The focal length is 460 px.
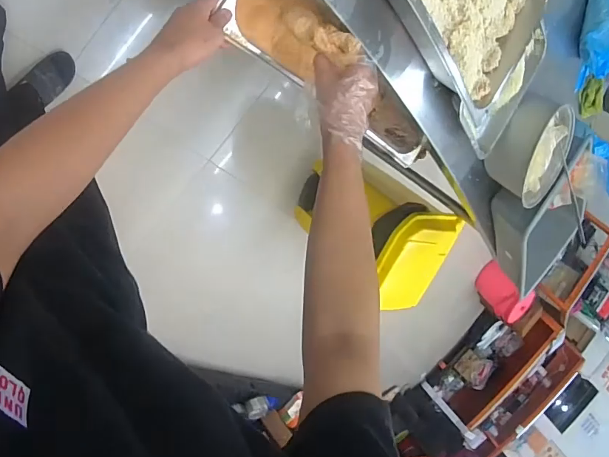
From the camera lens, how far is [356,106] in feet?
1.779

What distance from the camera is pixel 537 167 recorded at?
86.9 cm

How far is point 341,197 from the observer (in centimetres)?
52.2

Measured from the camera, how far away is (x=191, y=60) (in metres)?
0.419

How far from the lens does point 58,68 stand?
1069mm

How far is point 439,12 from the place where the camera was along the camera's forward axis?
1.814 ft

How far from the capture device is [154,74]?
0.386 metres

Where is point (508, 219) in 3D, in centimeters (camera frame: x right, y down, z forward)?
(51.5, -0.6, 105.6)

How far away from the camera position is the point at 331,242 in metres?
0.499

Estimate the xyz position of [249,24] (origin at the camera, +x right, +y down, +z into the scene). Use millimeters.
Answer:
(-78, -333, 695)

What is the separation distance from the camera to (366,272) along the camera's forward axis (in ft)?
1.610

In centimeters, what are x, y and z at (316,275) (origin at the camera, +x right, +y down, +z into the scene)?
(1.4, 5.1, 49.2)
